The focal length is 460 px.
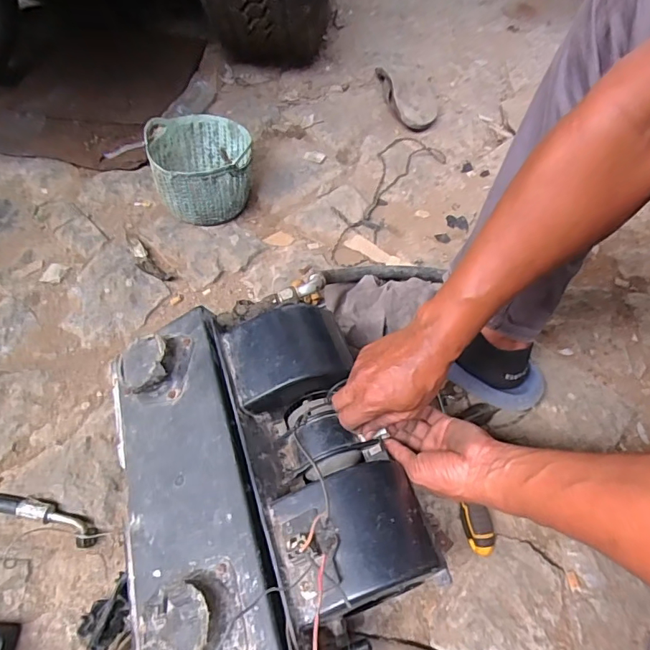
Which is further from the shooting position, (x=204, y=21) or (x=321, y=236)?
(x=204, y=21)

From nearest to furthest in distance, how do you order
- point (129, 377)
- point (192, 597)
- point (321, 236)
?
point (192, 597), point (129, 377), point (321, 236)

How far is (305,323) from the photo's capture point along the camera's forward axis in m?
0.538

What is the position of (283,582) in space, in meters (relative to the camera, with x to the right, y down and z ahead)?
(-0.035, 0.217, 0.397)

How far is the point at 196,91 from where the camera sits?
102.3 centimetres

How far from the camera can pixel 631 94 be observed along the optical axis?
30.2 cm

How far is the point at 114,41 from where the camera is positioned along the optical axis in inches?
44.08

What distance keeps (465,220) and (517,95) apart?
483mm

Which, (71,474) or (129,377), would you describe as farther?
(71,474)

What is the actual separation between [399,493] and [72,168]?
0.856 meters

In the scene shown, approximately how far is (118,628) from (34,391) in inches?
12.93

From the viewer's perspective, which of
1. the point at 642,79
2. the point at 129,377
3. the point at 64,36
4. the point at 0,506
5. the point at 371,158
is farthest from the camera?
the point at 64,36

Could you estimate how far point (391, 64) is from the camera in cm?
121.9

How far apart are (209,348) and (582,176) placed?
39.8cm

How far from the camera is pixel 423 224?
35.70 inches

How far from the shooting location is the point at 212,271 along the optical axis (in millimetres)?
787

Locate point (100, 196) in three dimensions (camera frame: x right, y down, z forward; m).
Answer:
(-0.412, -0.236, 0.854)

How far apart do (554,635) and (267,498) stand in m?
0.369

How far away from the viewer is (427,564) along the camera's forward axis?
0.403 metres

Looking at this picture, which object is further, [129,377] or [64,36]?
[64,36]

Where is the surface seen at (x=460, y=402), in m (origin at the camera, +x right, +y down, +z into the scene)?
(0.202, 0.115, 0.691)

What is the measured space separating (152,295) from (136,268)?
60 millimetres

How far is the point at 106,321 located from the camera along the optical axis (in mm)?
715
